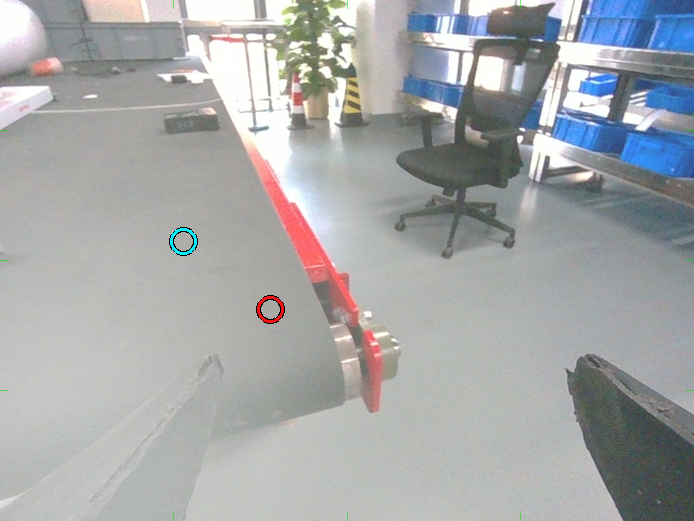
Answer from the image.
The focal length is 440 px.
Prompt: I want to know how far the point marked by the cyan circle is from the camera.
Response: 63.5 cm.

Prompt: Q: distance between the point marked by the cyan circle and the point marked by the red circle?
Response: 22.8 cm.

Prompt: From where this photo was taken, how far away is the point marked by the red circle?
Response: 49.1 cm.

